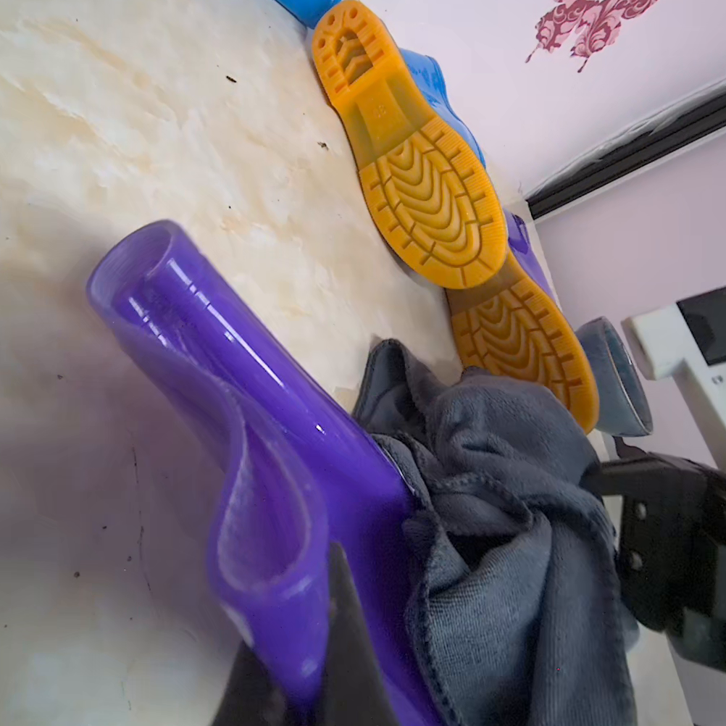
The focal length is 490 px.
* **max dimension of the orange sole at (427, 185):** 0.237 meters
